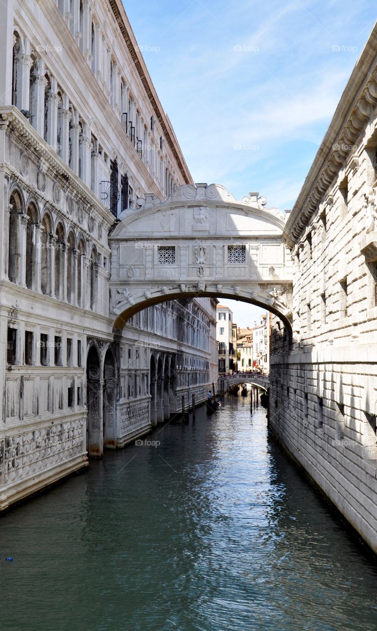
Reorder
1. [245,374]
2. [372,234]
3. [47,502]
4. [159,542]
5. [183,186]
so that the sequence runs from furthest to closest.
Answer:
[245,374] → [183,186] → [47,502] → [159,542] → [372,234]

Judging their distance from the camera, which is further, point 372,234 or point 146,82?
point 146,82

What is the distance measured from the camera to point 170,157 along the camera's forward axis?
40.1 meters

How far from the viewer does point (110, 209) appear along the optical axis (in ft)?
76.4

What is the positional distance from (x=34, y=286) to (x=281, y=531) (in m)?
7.49

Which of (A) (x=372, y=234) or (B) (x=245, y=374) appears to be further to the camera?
(B) (x=245, y=374)

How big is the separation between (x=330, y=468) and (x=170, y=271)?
9.93 metres

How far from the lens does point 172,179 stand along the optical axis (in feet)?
135

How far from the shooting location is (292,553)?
11516mm

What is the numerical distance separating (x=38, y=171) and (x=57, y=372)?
4969 millimetres

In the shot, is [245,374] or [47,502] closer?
[47,502]

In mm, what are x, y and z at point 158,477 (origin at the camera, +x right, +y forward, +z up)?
(-833, 18719, -4573)

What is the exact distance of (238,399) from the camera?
242 feet

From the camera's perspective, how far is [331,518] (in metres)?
13.9

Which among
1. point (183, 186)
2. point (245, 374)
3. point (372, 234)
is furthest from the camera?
point (245, 374)

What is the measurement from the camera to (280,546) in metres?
12.0

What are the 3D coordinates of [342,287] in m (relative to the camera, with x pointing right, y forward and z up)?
(3.26, 14.03, 0.59)

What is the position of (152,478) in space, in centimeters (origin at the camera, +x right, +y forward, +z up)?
(-100, 1855, -456)

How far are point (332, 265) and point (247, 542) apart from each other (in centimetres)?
631

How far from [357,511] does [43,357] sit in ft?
26.2

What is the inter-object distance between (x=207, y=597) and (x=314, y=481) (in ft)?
27.2

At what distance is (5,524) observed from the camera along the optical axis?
1262cm

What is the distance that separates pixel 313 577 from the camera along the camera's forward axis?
1023 centimetres
